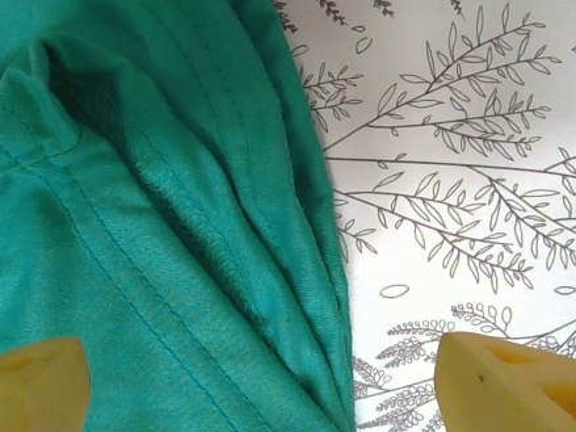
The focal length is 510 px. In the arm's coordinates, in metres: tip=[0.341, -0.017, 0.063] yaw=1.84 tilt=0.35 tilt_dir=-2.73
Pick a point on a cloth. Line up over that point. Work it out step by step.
Cloth: at (78, 151)
Where the gripper would land: (268, 283)
Gap right in the image ≈ -0.048 m
Gap up in the image ≈ 0.036 m
Image right, in the arm's axes = (cos(yaw), sin(yaw)) = (cos(1.84), sin(1.84)) = (-0.266, 0.964)
Image up, in the arm's axes = (-sin(yaw), cos(yaw)) = (-0.964, -0.266)
Move = gap right * image right + gap up * image up = -0.048 * (-0.266, 0.964) + 0.036 * (-0.964, -0.266) = (-0.022, -0.056) m
Goal = tip + move = (0.341, -0.017) + (-0.022, -0.056) = (0.319, -0.073) m
Length of the move = sqrt((-0.022)^2 + (-0.056)^2) = 0.060 m
Already lined up (within 0.02 m)? 0.060 >= 0.02, so no
